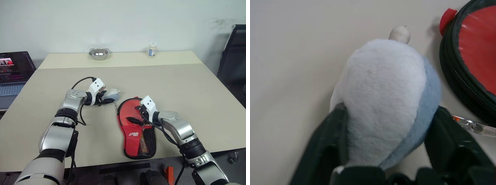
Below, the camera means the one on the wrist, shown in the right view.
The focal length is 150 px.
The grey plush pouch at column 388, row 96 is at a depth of 71mm.
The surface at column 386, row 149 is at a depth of 71mm.
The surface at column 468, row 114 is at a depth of 126mm.
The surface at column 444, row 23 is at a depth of 157mm.
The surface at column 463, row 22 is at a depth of 152mm.
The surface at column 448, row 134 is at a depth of 65mm.
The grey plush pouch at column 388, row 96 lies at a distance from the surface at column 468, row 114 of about 93mm.
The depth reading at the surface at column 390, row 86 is 73mm.
